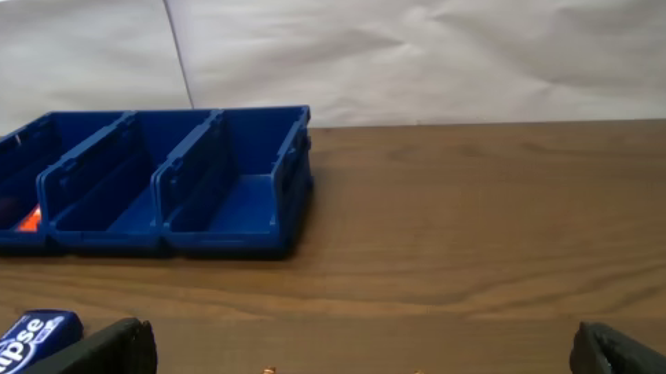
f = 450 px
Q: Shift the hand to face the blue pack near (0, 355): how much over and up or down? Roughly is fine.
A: 23 cm left, then 15 cm down
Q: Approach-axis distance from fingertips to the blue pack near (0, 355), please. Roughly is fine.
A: approximately 12 cm
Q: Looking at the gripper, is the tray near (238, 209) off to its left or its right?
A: left
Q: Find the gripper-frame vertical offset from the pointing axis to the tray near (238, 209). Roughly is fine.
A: 16 cm down
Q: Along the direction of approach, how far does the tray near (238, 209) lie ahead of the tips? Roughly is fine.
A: approximately 31 cm
